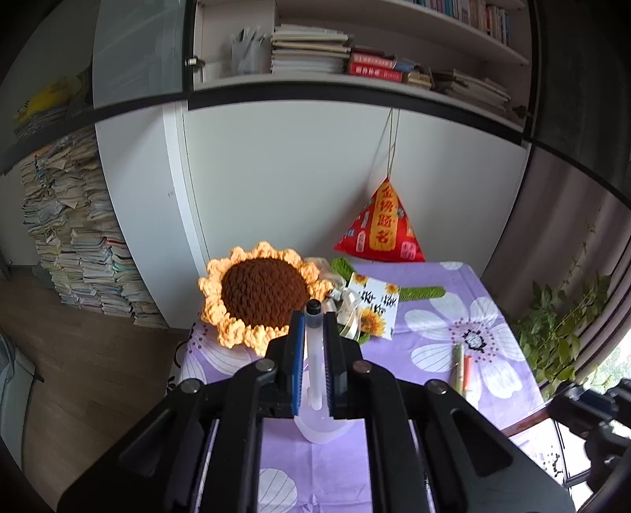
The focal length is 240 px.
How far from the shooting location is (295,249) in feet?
2.358

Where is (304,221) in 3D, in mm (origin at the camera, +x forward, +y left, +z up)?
(662, 35, 101)

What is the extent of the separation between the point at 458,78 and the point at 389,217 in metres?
0.553

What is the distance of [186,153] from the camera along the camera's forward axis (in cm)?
50.2

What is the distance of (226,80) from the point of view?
1.395 feet

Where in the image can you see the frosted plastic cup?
(320, 429)

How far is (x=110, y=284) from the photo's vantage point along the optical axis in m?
0.770

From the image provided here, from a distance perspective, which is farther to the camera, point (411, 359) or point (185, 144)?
point (185, 144)

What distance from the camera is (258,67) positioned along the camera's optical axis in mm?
437

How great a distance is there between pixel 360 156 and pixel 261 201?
278 mm

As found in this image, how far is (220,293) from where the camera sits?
1.144 feet

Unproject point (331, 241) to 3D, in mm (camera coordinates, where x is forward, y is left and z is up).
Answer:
(711, -44, 47)

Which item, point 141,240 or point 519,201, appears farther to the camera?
point 519,201

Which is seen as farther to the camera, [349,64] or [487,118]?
[487,118]

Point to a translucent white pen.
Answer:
[314,355]

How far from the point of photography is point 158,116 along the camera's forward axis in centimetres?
38.0

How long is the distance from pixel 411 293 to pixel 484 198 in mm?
529

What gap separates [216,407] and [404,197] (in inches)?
26.58

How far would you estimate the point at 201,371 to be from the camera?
0.967 feet
